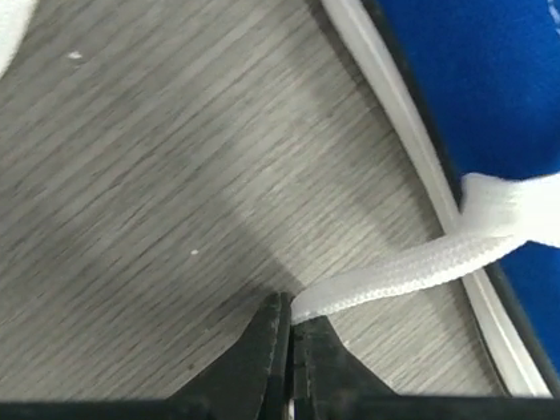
Prompt: Where along the depth axis is the spot at (x=417, y=184), counting from the camera? Don't use digits.
Response: fifteen centimetres

Prompt: How far back from the lens is the spot at (x=278, y=200)? Don't use digits.
Response: fifteen centimetres

Prompt: What's the distance to the spot at (x=196, y=324) from the camera position? Don't use digits.
Response: fifteen centimetres

